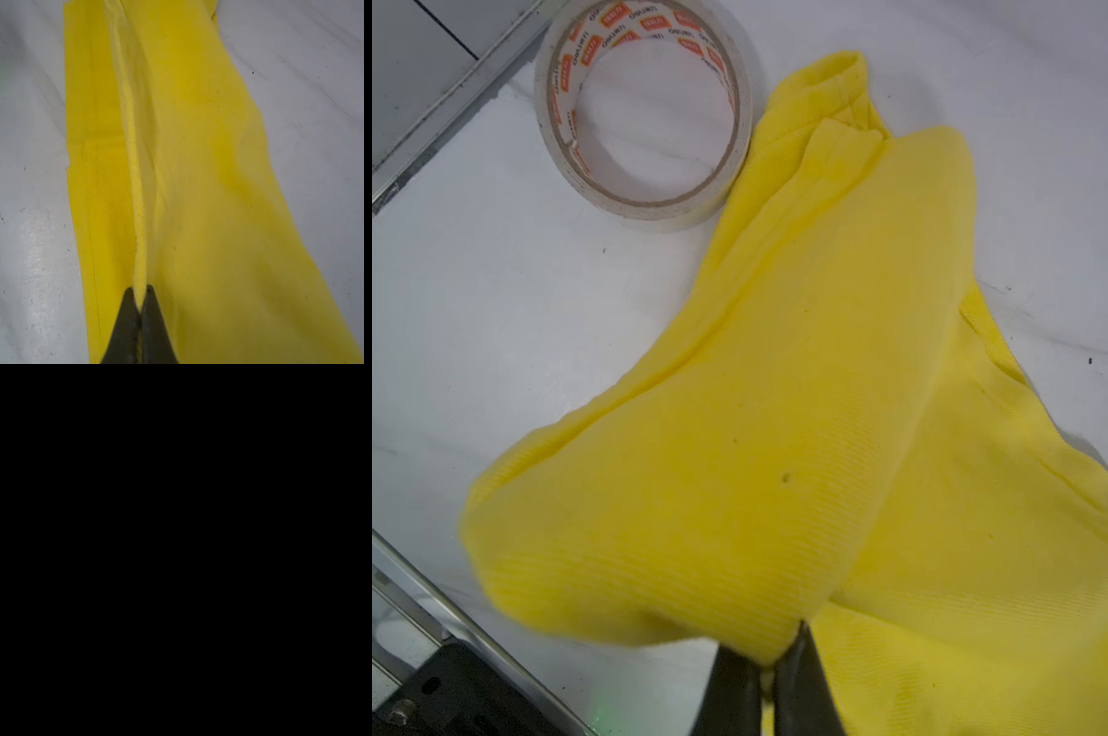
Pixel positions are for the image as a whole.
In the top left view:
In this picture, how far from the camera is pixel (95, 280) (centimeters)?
16.7cm
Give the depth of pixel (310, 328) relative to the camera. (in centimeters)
20.6cm
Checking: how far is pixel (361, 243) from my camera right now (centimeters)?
25.5cm
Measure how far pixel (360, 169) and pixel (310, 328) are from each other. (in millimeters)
181mm
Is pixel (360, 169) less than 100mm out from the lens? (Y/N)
N
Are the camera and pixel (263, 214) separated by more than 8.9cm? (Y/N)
Y
